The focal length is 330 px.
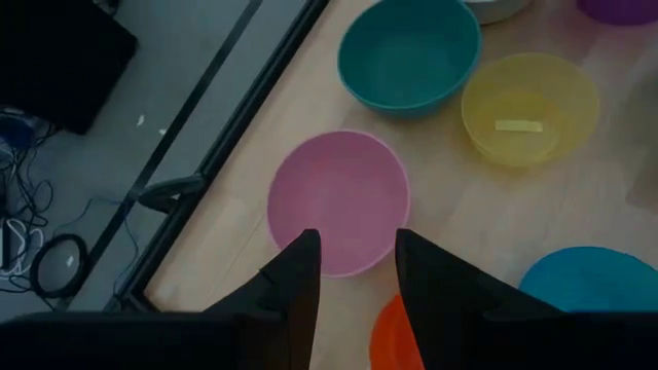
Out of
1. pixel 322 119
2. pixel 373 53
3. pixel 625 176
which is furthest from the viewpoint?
pixel 322 119

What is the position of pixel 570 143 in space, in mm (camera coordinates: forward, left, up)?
(324, -235, 45)

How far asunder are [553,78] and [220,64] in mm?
1509

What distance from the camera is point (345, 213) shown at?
0.382m

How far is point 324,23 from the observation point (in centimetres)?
49.3

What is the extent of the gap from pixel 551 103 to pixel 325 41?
0.302 m

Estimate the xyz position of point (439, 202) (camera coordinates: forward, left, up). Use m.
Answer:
(0.365, -0.118, -0.016)

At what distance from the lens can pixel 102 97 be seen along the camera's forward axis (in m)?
1.706

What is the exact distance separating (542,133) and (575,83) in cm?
5.4

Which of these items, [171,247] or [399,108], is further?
[171,247]

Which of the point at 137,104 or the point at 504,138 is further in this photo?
the point at 137,104

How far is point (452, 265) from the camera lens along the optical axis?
0.260 feet

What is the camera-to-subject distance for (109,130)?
5.414 feet

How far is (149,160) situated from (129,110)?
356mm

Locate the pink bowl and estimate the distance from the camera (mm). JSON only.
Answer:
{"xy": [337, 200], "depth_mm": 386}

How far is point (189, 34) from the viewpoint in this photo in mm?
1692

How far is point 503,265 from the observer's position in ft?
1.079

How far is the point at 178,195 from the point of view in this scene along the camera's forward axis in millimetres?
457
